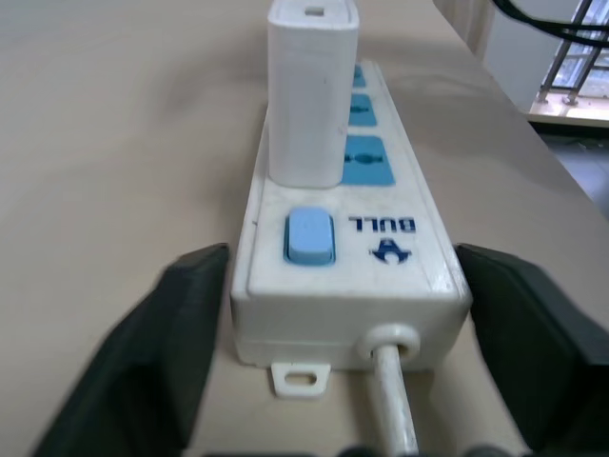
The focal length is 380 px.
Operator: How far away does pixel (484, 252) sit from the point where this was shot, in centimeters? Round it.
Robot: 9 cm
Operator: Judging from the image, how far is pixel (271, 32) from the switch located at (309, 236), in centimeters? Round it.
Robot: 5 cm
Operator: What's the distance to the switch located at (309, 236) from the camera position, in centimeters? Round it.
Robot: 10 cm
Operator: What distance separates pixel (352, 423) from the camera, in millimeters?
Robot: 98 mm
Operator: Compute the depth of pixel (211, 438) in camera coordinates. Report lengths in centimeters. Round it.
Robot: 9 cm
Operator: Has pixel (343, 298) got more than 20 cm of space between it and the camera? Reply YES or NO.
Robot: NO
